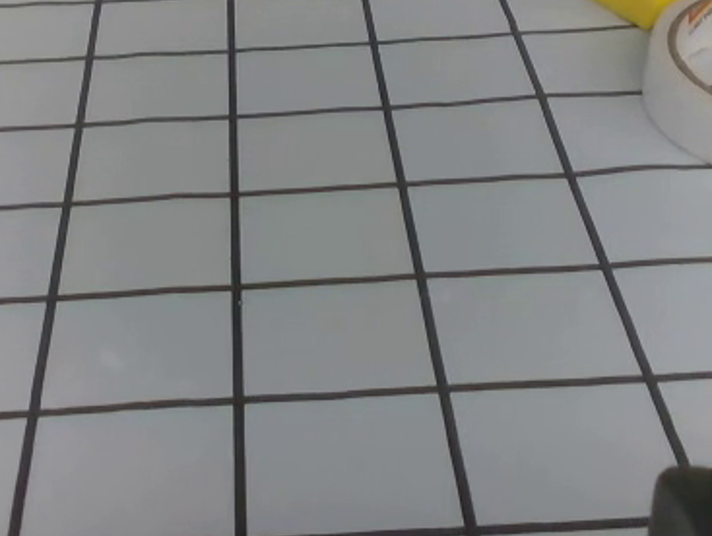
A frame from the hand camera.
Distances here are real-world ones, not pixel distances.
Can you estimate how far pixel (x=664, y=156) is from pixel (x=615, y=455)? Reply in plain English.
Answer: The distance of pixel (x=615, y=455) from pixel (x=664, y=156) is about 123 mm.
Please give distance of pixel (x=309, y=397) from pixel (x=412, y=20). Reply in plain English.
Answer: The vector from pixel (x=309, y=397) to pixel (x=412, y=20) has a length of 193 mm.
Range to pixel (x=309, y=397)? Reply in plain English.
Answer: The depth of pixel (x=309, y=397) is 291 mm.
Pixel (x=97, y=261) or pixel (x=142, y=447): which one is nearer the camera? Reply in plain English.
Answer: In the comparison between pixel (x=97, y=261) and pixel (x=142, y=447), the closer to the camera is pixel (x=142, y=447).
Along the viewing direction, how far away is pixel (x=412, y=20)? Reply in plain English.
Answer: From the lens, pixel (x=412, y=20) is about 436 mm away.
